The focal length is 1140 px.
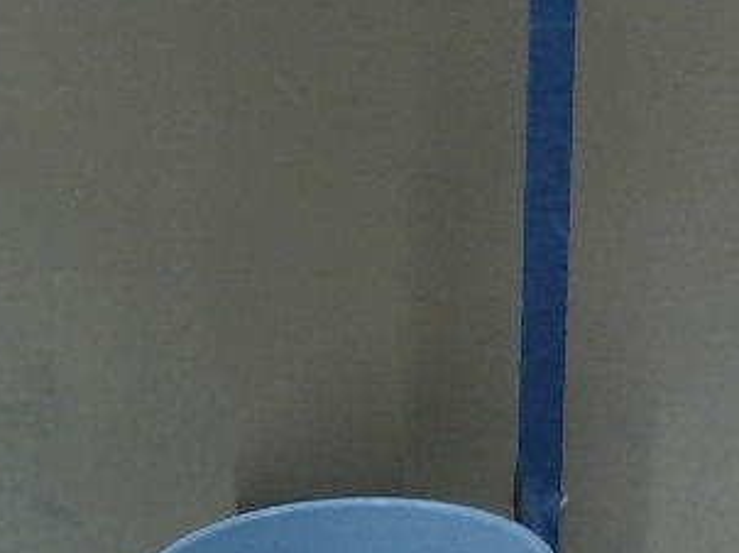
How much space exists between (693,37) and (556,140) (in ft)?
0.116

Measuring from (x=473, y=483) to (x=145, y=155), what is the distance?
10.1cm

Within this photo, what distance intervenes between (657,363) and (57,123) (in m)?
0.139

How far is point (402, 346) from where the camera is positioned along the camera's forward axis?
249mm

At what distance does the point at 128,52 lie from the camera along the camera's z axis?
0.241m

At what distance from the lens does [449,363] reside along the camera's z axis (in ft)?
0.822

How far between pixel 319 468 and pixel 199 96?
0.084m

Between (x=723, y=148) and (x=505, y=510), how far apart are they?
0.090 meters

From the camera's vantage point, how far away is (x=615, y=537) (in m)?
0.256

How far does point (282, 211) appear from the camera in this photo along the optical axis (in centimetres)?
24.5

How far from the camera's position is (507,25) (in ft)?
0.820

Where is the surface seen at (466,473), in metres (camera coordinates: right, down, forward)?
(0.021, 0.043, 0.252)

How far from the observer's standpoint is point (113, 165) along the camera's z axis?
0.791 ft

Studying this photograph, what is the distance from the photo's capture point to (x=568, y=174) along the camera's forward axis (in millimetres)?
252

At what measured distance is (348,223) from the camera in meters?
0.247

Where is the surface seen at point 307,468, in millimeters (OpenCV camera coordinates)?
(-14, 42, 248)

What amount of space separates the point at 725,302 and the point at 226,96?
11.6 centimetres

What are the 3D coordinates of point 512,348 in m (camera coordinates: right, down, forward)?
(0.031, 0.016, 0.252)
